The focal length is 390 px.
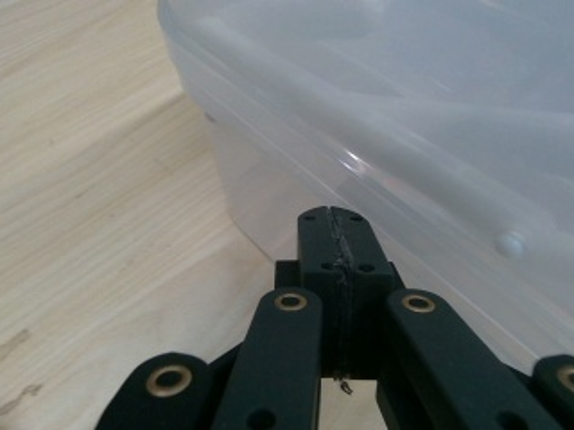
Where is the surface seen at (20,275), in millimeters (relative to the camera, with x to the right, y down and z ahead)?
(-136, 31, 199)

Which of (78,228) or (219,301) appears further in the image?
(78,228)

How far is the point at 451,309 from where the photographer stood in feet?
0.228

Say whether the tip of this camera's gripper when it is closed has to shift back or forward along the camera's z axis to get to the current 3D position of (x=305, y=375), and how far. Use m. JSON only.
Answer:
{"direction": "back", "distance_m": 0.058}

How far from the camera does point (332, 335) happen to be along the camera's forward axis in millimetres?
81

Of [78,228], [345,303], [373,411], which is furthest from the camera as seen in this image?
[78,228]

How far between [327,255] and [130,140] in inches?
7.95

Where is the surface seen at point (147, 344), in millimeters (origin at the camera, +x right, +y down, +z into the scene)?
(-63, 60, 178)

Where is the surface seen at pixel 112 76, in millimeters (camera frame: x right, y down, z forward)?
(-128, -102, 285)

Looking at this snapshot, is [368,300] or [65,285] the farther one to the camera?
[65,285]

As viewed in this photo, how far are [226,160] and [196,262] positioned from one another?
6.1 cm

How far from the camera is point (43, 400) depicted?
6.57 inches

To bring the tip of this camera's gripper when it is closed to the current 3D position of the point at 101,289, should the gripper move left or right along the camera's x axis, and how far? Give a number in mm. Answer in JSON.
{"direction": "left", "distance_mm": 105}

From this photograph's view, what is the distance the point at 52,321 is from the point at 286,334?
16.8 centimetres

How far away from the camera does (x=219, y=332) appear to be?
0.181 meters

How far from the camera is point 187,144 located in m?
0.245

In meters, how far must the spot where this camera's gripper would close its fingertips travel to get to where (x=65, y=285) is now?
0.152

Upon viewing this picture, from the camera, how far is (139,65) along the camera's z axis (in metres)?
0.291

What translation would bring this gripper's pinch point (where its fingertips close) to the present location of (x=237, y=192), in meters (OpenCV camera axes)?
(-0.040, -0.019, 0.101)

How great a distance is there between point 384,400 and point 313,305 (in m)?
0.023

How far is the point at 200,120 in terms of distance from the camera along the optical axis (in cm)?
25.5

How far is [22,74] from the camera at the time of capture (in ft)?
0.947

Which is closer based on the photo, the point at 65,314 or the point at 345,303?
the point at 345,303

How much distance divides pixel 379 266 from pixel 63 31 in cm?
35.1

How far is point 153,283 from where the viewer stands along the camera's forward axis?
0.194m

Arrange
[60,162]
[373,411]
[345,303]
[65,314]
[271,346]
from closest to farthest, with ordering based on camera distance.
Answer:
1. [271,346]
2. [345,303]
3. [373,411]
4. [65,314]
5. [60,162]

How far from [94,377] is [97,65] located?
0.228 meters
